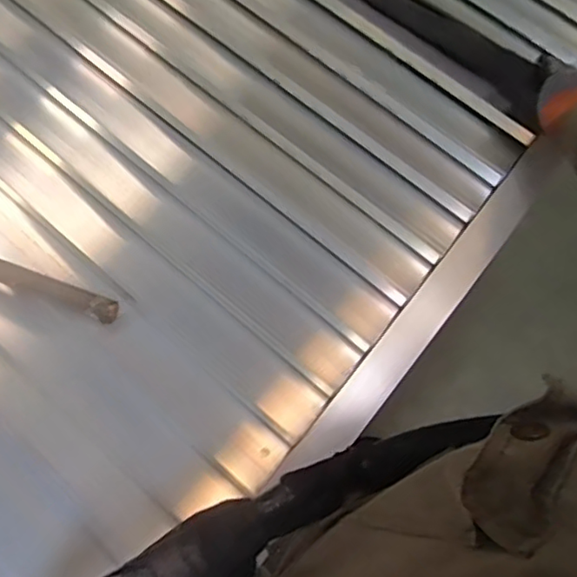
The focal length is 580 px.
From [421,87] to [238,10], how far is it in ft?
1.023

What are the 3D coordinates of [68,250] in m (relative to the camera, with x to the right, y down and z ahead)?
(-0.300, -0.052, 0.770)

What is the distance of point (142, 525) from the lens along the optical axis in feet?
2.348

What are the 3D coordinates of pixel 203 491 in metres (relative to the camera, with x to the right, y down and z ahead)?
(-0.105, 0.248, 0.734)

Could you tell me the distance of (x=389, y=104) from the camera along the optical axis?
849 mm

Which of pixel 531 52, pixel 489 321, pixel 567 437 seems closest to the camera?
pixel 567 437

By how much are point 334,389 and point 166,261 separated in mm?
279

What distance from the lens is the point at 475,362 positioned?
167.3 cm

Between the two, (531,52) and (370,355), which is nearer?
(370,355)

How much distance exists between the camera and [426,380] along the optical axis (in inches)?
65.77

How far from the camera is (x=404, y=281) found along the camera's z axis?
787mm

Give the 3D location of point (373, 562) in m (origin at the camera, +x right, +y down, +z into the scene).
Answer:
(0.047, 0.154, 0.347)

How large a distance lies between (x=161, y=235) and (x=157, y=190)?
0.215ft

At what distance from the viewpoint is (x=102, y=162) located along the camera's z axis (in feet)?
2.633

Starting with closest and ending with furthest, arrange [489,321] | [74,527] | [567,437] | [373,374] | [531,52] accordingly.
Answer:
[567,437], [74,527], [373,374], [531,52], [489,321]

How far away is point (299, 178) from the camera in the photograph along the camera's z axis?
821mm

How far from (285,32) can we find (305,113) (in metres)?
0.152

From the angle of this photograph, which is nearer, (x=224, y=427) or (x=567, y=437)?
(x=567, y=437)

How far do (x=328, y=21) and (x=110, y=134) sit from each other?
38.3 centimetres

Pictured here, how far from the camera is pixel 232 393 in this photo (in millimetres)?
761

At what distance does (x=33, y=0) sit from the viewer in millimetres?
862

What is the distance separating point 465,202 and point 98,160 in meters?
0.521

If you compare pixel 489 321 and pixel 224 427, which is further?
pixel 489 321
